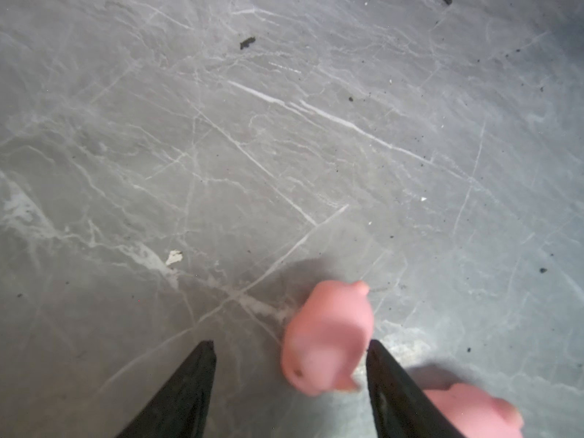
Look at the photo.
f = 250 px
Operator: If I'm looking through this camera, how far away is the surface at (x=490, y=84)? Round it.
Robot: I'd estimate 0.16 metres.
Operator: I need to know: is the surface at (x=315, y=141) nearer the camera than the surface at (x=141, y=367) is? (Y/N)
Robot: N
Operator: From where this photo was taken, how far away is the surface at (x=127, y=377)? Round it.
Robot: It's roughly 0.11 metres from the lens.
